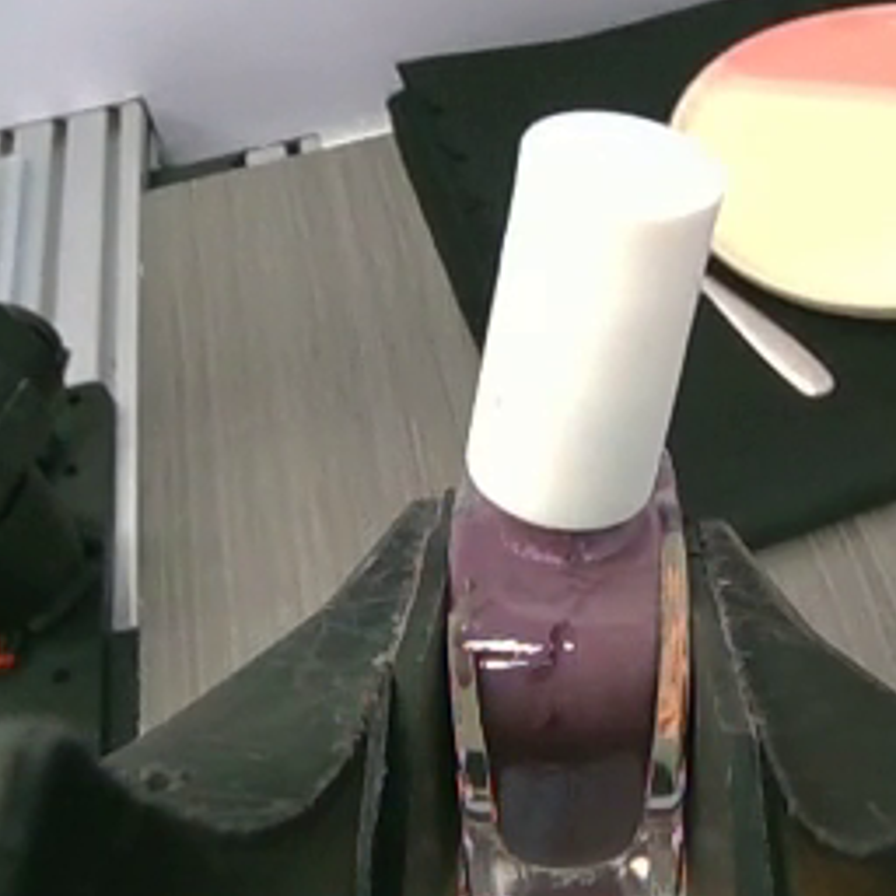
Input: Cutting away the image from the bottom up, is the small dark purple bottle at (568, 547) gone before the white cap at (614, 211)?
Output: Yes.
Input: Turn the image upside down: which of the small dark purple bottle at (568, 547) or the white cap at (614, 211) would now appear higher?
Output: The small dark purple bottle.
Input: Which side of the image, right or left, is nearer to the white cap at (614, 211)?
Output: Right.
